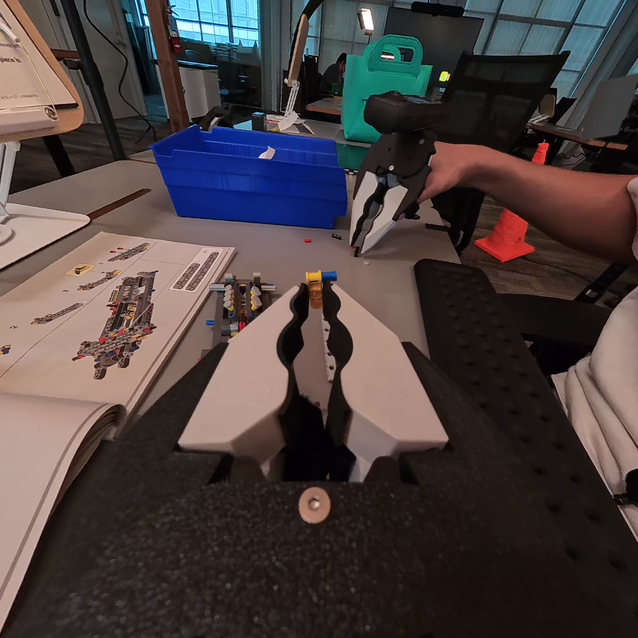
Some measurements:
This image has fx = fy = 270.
How far do you reckon the black perforated mat located at 483,379 is from the blue bin located at 252,179, in cm? Round it.
40 centimetres
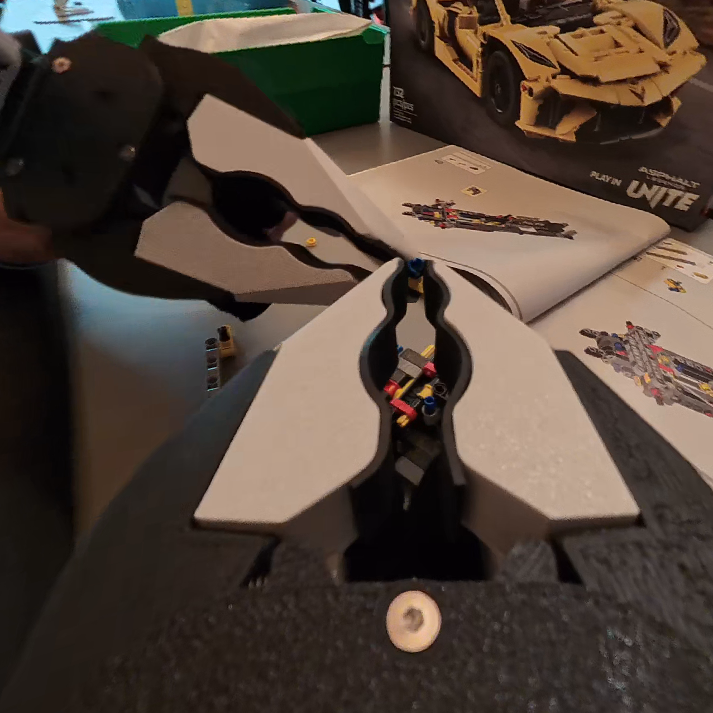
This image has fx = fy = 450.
How far do you reckon the point at 426,110 is from the green bin located at 303,66, in cm? Round it.
14 centimetres
